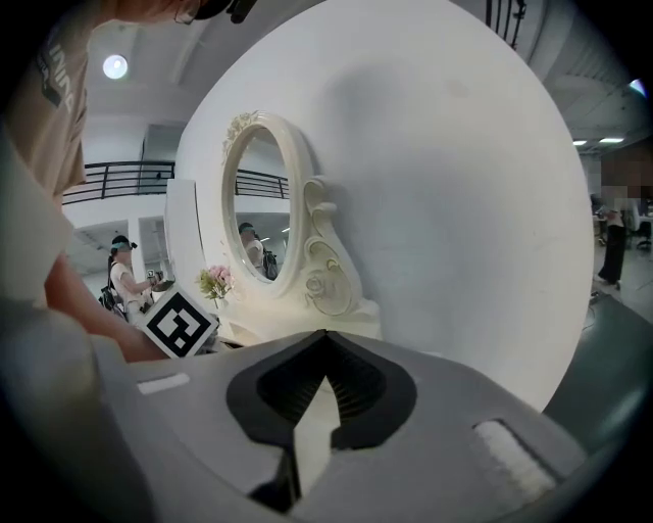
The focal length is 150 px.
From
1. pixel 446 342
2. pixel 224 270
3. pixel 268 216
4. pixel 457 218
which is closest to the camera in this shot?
pixel 457 218

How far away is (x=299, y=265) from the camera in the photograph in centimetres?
37.2

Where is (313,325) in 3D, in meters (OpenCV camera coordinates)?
(-0.033, 0.165, 0.364)

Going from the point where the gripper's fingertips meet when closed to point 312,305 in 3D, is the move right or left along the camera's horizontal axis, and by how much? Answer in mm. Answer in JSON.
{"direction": "left", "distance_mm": 29}

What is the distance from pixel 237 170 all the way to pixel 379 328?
787 mm

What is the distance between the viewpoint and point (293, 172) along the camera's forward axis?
32.3 centimetres

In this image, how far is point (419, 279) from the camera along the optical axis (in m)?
0.28

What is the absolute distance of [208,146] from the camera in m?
0.78

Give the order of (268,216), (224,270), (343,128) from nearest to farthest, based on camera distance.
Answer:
(343,128), (268,216), (224,270)

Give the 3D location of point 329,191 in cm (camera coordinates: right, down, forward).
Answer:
(0.4, -14.6, 31.8)

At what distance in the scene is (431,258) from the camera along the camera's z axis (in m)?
0.26

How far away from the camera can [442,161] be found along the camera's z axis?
0.700 ft

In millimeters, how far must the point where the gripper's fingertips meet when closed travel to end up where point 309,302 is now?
290

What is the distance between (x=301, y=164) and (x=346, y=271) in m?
0.26

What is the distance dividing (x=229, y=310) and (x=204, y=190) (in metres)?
0.88

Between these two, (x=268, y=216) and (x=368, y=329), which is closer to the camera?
(x=368, y=329)

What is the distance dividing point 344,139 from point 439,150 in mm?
202

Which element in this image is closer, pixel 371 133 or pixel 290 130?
pixel 371 133

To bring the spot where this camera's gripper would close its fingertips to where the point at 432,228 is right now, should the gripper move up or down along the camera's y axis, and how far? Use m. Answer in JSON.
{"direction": "up", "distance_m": 0.110}

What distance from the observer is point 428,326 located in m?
0.28

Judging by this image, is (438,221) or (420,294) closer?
(438,221)

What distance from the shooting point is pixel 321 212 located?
0.31m

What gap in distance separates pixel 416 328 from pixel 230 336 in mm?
676

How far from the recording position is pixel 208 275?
67.4 cm

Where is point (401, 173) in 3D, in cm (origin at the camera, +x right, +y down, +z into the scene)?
(14.4, -16.5, 25.9)

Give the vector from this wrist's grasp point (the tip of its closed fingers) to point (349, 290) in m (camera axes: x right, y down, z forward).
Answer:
(0.053, 0.012, 0.202)
